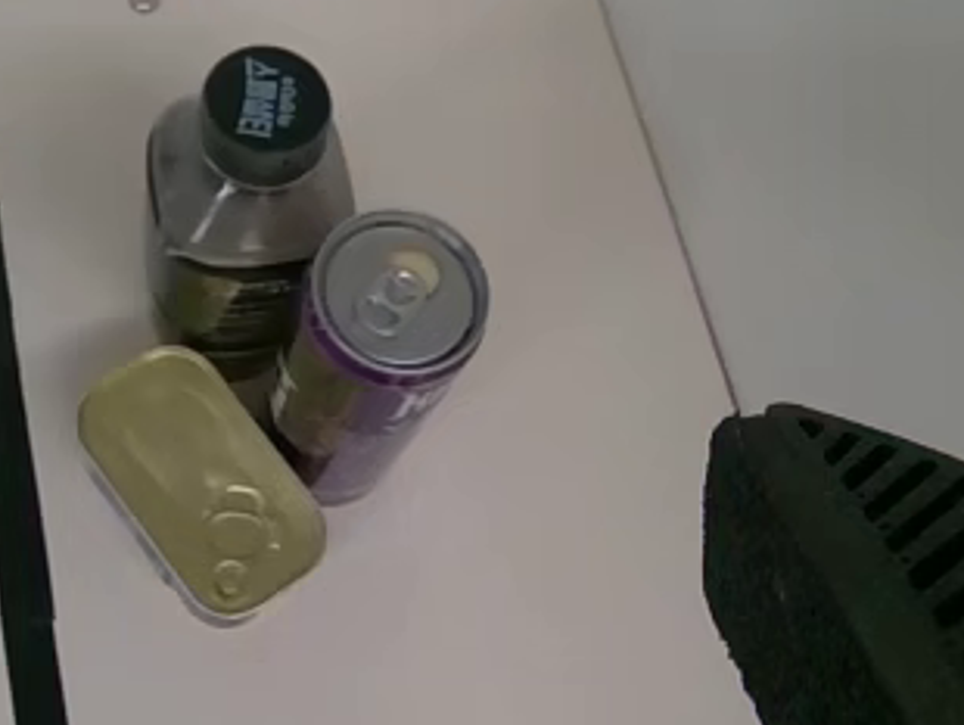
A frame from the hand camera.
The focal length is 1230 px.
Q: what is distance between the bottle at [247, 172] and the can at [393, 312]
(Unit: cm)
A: 6.1 cm.
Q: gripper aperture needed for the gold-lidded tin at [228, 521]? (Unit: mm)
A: 56 mm.
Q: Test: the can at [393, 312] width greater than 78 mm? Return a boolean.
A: False
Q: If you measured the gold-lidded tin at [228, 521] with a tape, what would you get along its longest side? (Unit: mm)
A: 98 mm.
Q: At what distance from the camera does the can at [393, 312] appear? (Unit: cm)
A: 36.3 cm.
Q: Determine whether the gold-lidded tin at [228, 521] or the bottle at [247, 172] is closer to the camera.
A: The bottle.
